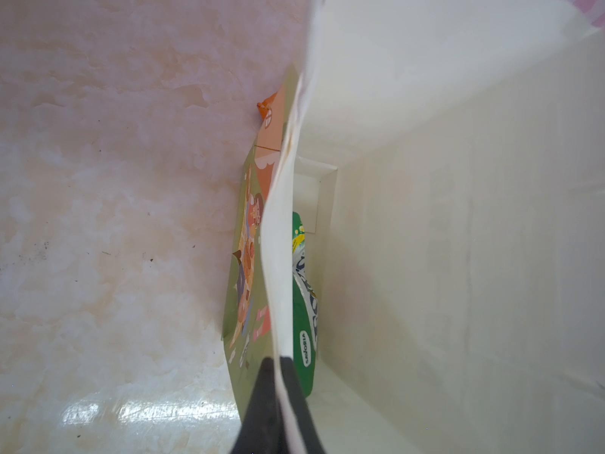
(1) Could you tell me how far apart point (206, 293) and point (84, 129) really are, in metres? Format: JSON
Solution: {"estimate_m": 0.209}
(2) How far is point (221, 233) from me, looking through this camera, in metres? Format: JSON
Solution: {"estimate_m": 0.299}
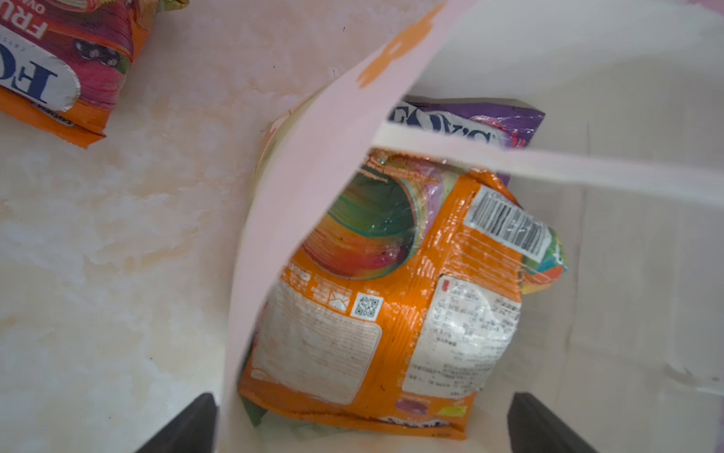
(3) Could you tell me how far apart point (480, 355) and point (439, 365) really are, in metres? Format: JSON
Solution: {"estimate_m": 0.020}
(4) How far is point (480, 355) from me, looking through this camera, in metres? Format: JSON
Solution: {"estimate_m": 0.140}
